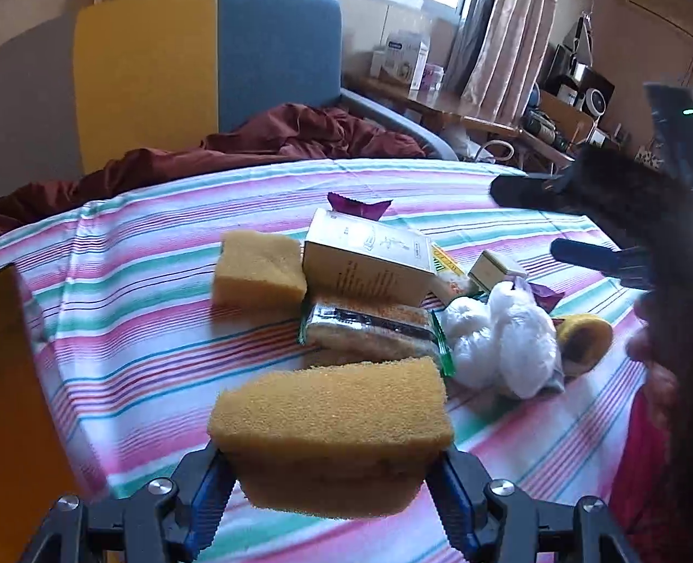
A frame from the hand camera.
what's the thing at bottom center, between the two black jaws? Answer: a yellow sponge block
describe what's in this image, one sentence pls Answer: A black gripper holds a yellow sponge over a striped cloth with another sponge, boxes, a wrapped package and white plastic bundles on it.
The cream box seen at (369, 261) is how far from pixel (112, 135) in metres? Roughly is fine. Just the number. Answer: 0.80
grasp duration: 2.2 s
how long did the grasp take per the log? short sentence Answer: The grasp took 2.2 s.
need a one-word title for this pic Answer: Gripping
What is the depth value of pixel (350, 69) in metres? Roughly is fine. Just the number. Answer: 1.17
Is the camera more than 0.1 meters away from the cream box seen at (369, 261)? True or false? Answer: True.
camera to pixel (217, 65) distance pls
In metres, please. Roughly is fine. Just the number. Answer: 0.69
